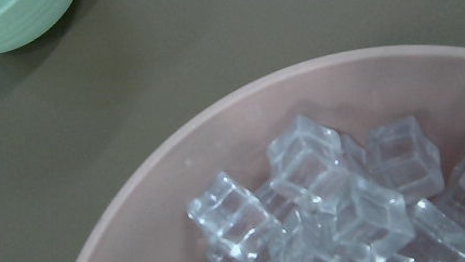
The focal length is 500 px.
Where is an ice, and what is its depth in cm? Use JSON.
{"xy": [402, 158], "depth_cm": 17.3}
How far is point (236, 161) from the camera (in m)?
0.18
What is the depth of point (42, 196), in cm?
28.4
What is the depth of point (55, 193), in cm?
28.2
